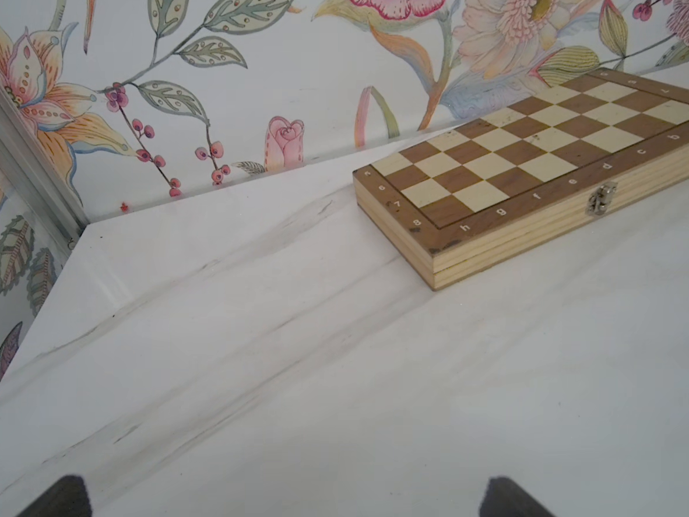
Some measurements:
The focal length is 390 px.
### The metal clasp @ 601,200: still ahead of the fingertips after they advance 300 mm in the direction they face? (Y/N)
N

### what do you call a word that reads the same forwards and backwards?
It's called a palindrome.

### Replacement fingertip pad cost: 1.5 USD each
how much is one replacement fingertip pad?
One replacement fingertip pad costs 1.5 USD.

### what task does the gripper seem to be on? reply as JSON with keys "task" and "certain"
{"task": "unclear, possibly approaching the wooden box on the table", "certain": false}

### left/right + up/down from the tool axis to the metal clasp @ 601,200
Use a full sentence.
Lining the jaws up with the metal clasp @ 601,200 requires a translation of 195 mm right and 18 mm up.

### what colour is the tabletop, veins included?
White with grey veins

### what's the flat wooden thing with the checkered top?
It's a folding chess board box, shown closed.

